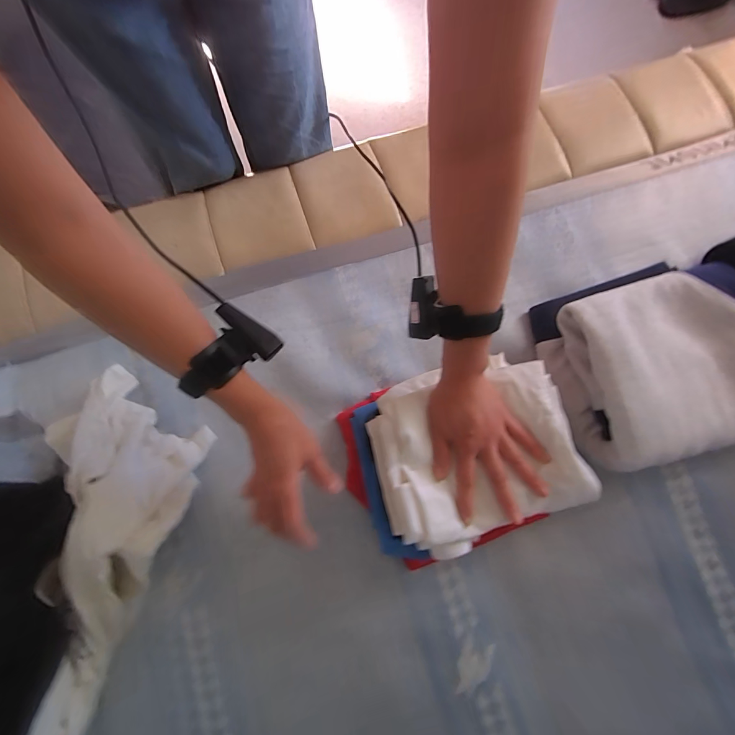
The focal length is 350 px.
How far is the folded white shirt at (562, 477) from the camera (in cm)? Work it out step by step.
Edge pixels: (381, 490), (565, 413)
Real size: about 23.9 cm
Size in pixels = sqrt((565 - 381)^2 + (490 - 413)^2) = 199 px
Distance from the camera = focal length * real size / size in pixels = 350 * 23.9 / 199 = 42.0 cm
